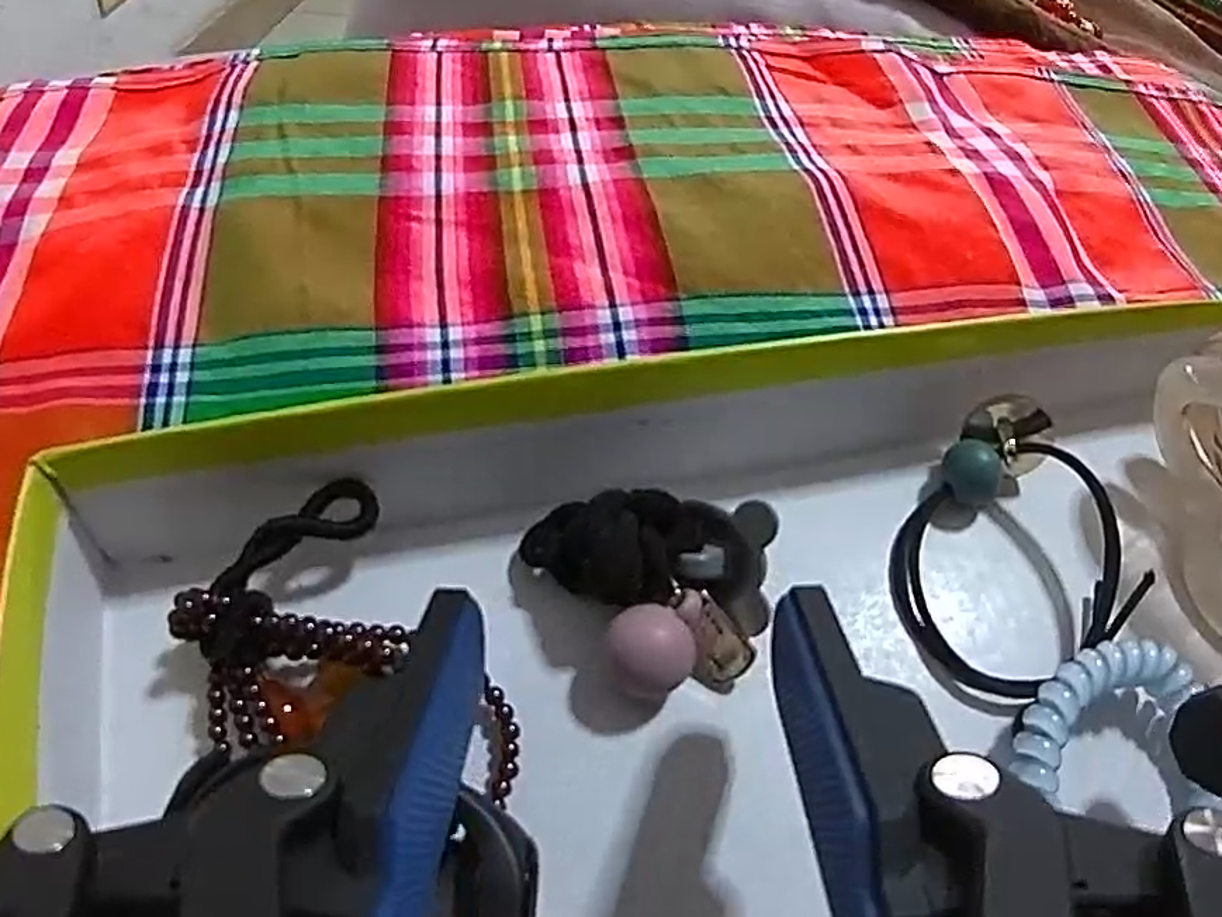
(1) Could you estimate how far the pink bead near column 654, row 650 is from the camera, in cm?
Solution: 13.2 cm
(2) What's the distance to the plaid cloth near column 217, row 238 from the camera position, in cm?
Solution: 18.8 cm
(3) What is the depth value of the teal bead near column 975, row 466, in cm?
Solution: 16.3 cm
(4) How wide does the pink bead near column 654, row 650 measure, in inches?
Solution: 0.5 in
